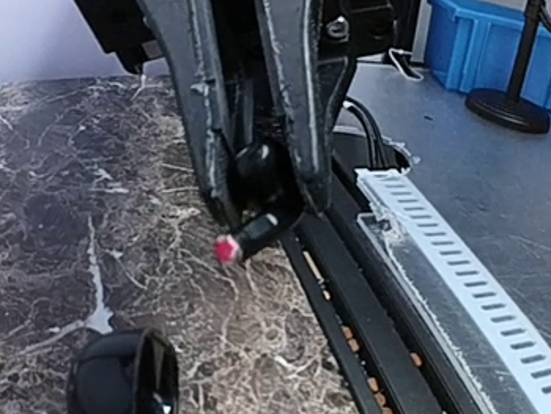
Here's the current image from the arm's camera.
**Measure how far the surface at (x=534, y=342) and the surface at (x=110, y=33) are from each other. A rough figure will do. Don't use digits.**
Twenty-seven centimetres.

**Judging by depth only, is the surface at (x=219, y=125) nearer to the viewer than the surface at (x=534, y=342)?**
Yes.

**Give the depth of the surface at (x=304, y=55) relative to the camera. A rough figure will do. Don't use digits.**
Eleven centimetres.

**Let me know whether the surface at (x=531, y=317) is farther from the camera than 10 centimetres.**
Yes.

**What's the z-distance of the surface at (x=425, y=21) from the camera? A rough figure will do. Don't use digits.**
Seventy-four centimetres.

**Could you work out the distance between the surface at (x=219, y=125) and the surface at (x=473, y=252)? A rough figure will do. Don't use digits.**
Twenty-nine centimetres.

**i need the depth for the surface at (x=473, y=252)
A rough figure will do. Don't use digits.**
Thirty-five centimetres.

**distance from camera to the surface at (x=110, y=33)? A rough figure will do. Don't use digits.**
Sixteen centimetres.

